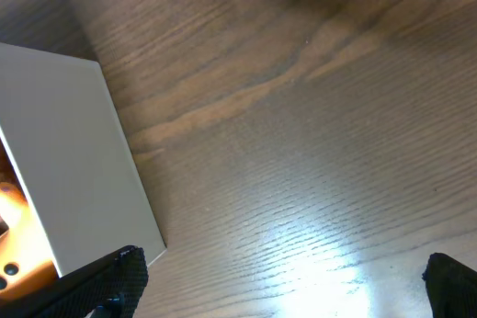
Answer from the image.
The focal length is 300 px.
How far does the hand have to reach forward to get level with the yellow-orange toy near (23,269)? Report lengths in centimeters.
10.7 cm or so.
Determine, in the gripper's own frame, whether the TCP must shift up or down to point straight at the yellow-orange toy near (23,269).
To aim directly at the yellow-orange toy near (23,269), the end effector must shift, in its own frame, down.
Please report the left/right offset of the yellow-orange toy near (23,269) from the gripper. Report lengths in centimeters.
For the yellow-orange toy near (23,269): 20.9 cm to the left.
